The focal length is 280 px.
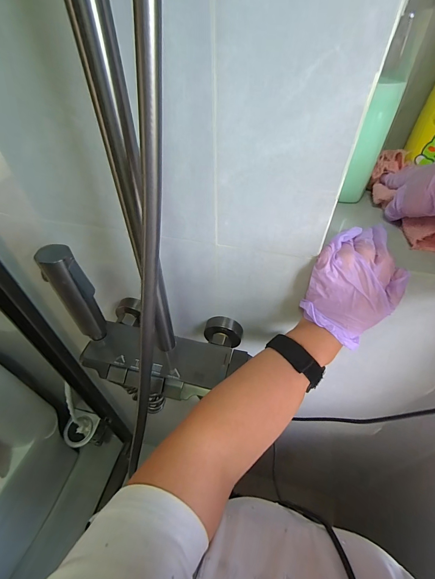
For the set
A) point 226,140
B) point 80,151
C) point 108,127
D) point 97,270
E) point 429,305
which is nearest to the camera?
point 108,127

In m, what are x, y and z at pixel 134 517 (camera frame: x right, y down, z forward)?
(-0.058, 0.161, 0.196)

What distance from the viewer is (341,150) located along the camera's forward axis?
0.227 m

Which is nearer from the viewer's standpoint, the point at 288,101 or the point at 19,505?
the point at 288,101

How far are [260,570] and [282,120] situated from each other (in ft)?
1.149

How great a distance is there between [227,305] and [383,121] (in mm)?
292

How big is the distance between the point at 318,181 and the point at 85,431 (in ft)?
3.773

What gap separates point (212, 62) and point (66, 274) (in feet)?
0.787

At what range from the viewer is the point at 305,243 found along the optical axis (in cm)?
29.4

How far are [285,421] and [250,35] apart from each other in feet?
1.086

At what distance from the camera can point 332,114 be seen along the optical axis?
20.8 centimetres

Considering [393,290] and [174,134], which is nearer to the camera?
[174,134]

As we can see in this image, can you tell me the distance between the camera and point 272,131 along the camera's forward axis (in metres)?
0.226

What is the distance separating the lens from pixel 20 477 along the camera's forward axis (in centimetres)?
102.4

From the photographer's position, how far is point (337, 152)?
0.750 ft

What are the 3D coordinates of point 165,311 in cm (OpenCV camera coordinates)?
(-6.4, 2.7, 34.1)

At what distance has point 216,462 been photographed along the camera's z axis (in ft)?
0.795

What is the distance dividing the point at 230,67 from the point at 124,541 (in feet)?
1.110

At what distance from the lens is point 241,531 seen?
9.85 inches

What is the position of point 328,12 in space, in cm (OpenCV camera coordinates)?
(6.9, -17.2, 17.3)

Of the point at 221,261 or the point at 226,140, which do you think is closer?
the point at 226,140

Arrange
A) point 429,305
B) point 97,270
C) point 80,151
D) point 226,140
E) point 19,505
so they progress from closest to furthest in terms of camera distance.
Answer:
point 226,140 < point 80,151 < point 429,305 < point 97,270 < point 19,505

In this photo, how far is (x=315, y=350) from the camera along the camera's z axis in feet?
1.010
